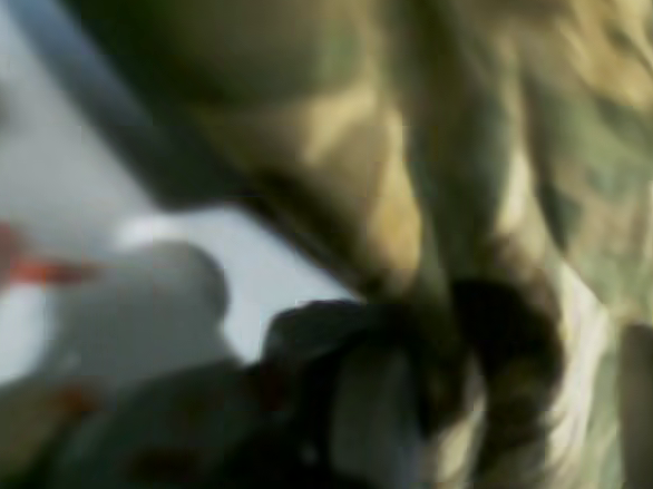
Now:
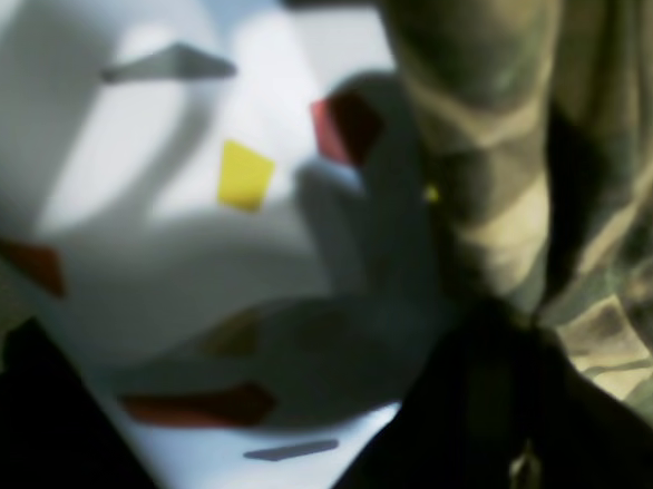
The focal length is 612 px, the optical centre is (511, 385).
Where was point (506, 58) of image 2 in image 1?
moved
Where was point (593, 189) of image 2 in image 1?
moved
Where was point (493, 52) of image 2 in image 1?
moved
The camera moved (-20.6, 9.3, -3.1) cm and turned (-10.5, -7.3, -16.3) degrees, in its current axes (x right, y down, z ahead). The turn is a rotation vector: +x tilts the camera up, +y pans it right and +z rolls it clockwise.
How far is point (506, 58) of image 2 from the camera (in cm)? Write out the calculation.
Same point in image 1: it moved, so can't triangulate
Estimated depth: about 7.0 cm
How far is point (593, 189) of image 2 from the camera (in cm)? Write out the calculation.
Same point in image 1: it moved, so can't triangulate
Estimated depth: about 9.3 cm
